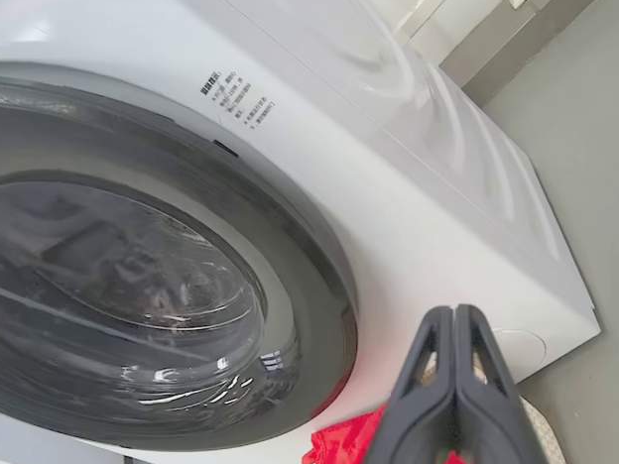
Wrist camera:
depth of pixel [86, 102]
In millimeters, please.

Estimated at 394 millimeters.

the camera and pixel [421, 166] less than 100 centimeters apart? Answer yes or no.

Yes

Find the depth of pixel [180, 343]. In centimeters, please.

63.8 centimeters from the camera.

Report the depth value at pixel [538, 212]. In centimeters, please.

65.8 centimeters, roughly.

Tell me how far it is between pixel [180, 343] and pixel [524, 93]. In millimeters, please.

I get 905 millimeters.

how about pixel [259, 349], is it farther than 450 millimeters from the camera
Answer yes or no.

Yes

